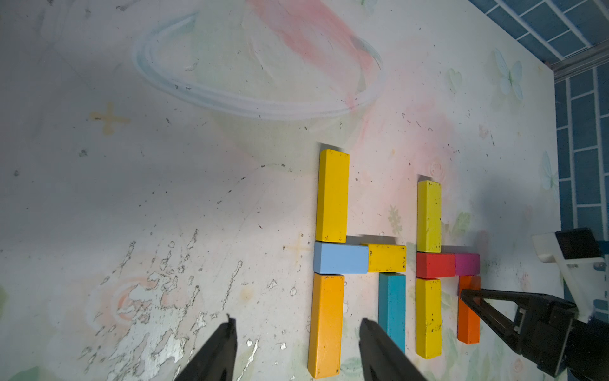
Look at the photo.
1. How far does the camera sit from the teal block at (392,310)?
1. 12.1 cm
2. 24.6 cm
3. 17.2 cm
2. 24.6 cm
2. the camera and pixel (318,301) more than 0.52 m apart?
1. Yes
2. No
2. No
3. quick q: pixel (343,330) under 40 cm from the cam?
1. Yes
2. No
1. Yes
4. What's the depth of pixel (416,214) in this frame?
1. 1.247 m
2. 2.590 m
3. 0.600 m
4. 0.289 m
4. 0.289 m
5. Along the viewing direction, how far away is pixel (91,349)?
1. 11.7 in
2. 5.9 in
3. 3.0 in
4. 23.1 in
2. 5.9 in
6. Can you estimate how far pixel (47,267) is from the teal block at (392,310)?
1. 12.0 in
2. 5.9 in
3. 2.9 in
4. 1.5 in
1. 12.0 in
